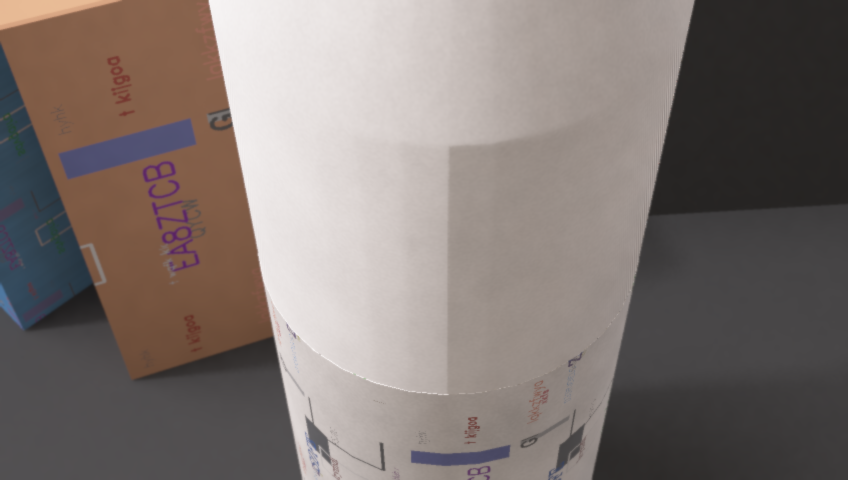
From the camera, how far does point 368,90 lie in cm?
19.0

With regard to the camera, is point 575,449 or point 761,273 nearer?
point 575,449

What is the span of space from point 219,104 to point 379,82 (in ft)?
0.553

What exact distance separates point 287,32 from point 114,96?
0.153 metres

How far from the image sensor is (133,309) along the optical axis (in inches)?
15.97

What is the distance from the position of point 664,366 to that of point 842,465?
69 millimetres

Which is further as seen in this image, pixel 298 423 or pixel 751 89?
pixel 751 89

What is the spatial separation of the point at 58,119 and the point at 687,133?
0.745ft

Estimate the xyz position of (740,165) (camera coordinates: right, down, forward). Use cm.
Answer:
(12.1, -2.8, 46.0)

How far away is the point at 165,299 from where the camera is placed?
40.8 cm

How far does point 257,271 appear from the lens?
0.414 metres

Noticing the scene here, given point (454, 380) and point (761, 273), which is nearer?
point (454, 380)

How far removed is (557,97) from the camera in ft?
0.629

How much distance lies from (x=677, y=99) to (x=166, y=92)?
7.33 inches

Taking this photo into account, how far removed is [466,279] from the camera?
0.221 metres

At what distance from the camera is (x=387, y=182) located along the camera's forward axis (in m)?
0.201

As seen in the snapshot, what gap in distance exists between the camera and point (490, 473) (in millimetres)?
284

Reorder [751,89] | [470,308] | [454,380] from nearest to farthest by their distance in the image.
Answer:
[470,308] < [454,380] < [751,89]

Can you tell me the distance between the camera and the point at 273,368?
17.28 inches

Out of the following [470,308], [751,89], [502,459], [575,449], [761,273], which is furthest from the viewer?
[761,273]

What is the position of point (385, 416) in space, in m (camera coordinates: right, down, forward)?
(-0.008, 0.039, 0.265)

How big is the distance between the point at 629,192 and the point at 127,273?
21.5cm

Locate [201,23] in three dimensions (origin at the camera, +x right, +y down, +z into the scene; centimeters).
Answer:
(-6.0, -5.8, 32.4)
